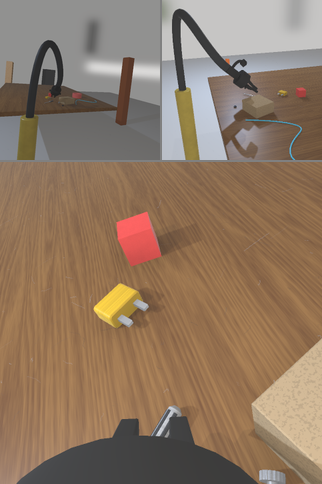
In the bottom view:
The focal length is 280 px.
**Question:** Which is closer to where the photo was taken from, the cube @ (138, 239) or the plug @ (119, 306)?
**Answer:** The plug

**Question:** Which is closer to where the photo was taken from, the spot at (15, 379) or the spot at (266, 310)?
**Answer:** The spot at (266, 310)

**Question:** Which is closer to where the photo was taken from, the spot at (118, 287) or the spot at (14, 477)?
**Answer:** The spot at (14, 477)

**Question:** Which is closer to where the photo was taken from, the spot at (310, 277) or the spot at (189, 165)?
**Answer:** The spot at (310, 277)

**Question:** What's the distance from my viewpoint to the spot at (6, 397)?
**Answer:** 267 mm

